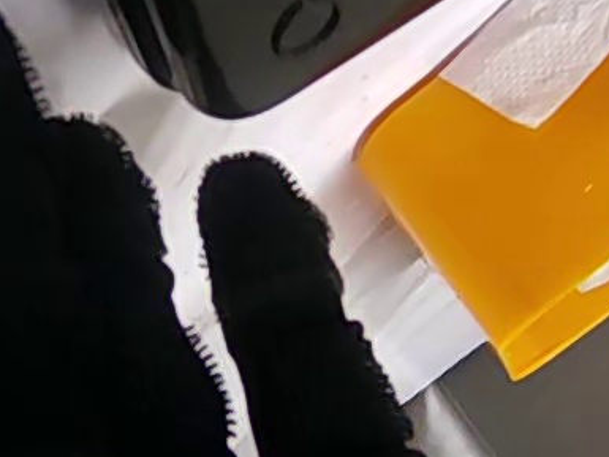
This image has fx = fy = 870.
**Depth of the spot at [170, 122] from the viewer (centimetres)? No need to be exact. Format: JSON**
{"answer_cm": 16}

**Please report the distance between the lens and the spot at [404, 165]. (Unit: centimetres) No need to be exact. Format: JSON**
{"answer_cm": 21}

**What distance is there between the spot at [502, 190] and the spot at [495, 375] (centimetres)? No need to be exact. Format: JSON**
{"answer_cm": 40}

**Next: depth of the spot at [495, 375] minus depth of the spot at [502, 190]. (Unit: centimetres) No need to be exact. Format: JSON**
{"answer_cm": 37}

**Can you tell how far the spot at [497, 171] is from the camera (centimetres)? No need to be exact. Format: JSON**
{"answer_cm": 20}

